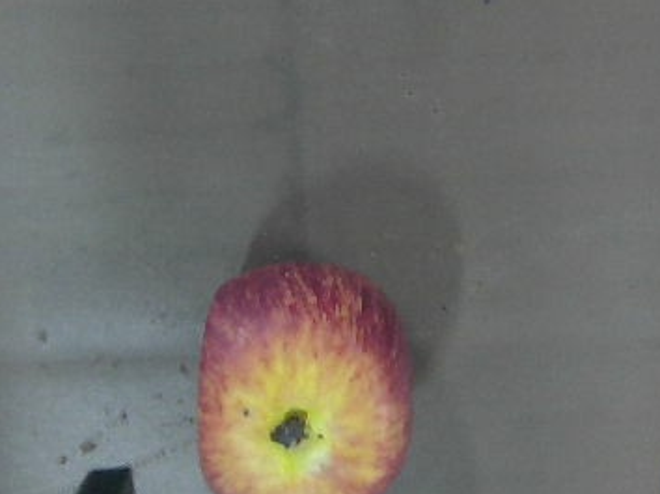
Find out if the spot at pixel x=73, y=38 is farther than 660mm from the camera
No.
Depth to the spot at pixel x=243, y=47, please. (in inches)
10.6in or so.
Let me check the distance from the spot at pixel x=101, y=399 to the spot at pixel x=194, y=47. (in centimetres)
The distance is about 12.0cm.
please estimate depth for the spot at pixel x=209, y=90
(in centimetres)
Around 27.2cm.
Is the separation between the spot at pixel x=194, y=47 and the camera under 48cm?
Yes.
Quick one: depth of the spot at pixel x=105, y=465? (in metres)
Estimated at 0.296m.
